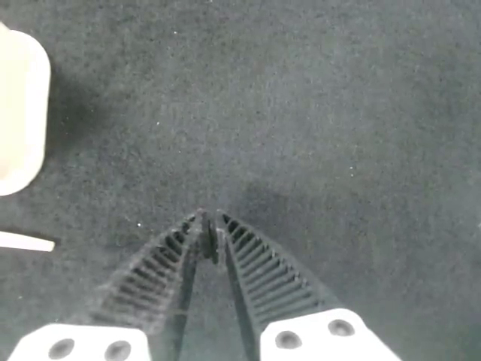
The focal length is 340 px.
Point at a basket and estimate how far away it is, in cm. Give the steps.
Location: (19, 113)
Edges: (25, 34), (25, 186)
Span in pixels = 186 − 34 = 152 px
Physical span ≈ 6.6 cm
Depth = focal length × physical span ÷ span in pixels = 340 × 6.6 ÷ 152 = 14.8 cm
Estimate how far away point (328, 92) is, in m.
0.152
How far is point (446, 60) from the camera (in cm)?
15.6
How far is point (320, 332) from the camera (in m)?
0.080
